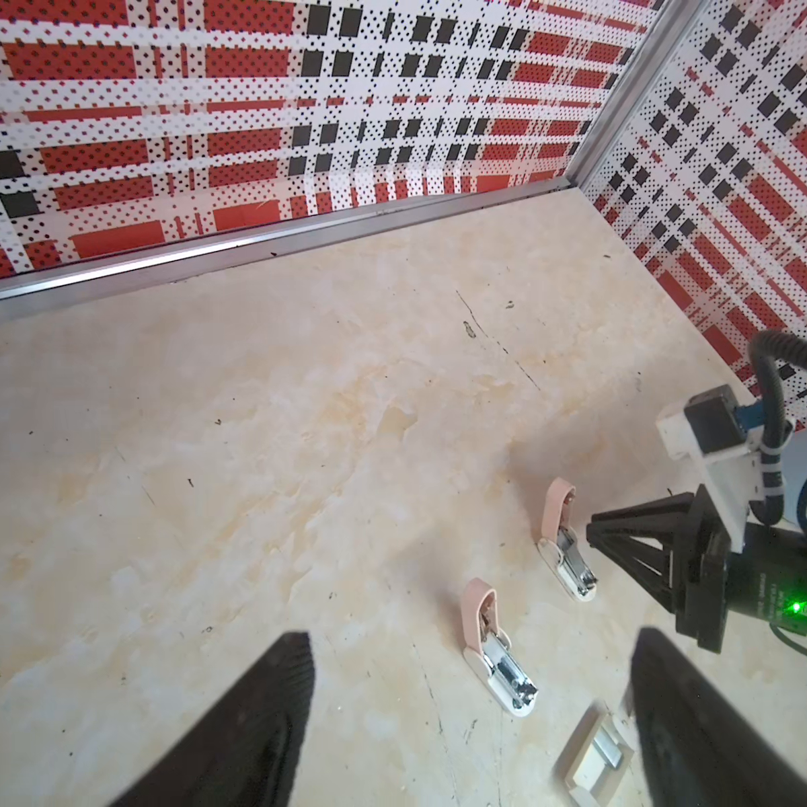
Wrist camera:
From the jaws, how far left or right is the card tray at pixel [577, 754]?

For the card tray at pixel [577, 754]: 84 millimetres right.

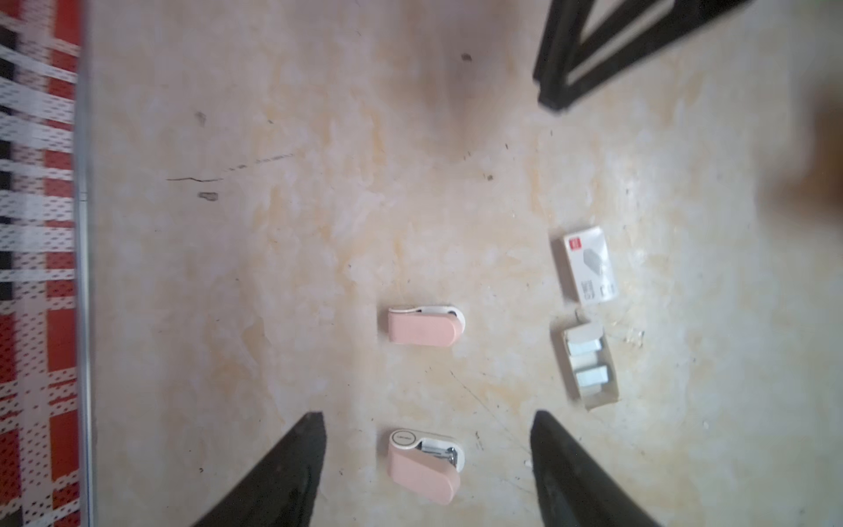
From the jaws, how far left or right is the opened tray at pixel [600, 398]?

For the opened tray at pixel [600, 398]: 145 millimetres right.

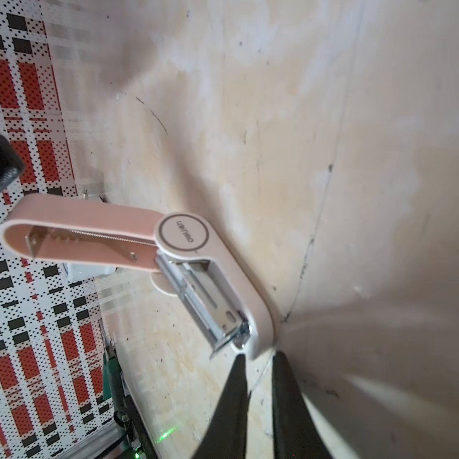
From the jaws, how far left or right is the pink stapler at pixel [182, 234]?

For the pink stapler at pixel [182, 234]: 29 millimetres left.

